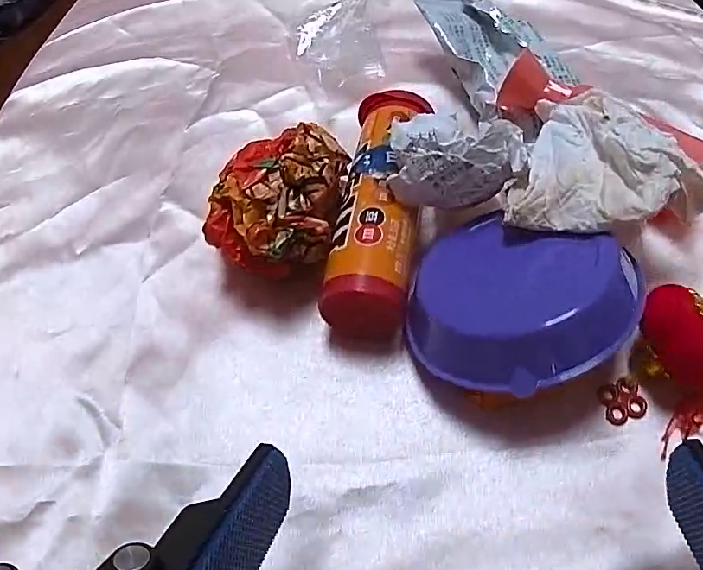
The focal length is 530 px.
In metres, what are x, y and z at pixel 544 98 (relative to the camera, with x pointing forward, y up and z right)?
(0.192, 0.075, 0.073)

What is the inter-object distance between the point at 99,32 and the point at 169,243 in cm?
22.5

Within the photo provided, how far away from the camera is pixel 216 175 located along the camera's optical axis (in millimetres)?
223

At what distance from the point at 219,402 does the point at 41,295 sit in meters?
0.10

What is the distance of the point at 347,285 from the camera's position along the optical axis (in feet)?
0.52

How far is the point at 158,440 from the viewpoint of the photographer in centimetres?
15.9

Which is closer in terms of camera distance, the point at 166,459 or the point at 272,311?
the point at 166,459

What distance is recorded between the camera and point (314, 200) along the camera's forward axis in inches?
6.74

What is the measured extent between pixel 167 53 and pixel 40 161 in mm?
100

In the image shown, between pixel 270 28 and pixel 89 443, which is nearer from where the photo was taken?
pixel 89 443

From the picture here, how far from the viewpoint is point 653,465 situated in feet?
0.45

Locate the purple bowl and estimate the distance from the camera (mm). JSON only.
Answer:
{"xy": [523, 303], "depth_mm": 140}

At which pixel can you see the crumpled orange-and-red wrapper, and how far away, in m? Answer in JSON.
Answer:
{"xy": [277, 199], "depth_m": 0.165}

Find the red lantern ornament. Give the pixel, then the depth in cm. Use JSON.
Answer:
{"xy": [687, 338], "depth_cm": 13.4}

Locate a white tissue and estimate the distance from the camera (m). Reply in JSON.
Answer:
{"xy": [608, 174], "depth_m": 0.146}

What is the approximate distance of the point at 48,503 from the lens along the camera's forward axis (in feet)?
0.48

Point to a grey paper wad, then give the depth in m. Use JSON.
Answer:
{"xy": [452, 156], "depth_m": 0.161}

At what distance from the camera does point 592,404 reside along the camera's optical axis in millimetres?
153

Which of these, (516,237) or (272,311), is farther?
(272,311)

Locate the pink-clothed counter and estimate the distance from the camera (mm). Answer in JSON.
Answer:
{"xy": [93, 355], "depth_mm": 178}

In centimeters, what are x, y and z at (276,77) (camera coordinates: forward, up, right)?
(26.3, 10.7, -4.3)

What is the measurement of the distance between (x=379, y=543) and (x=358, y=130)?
0.560ft

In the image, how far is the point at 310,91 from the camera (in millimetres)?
253
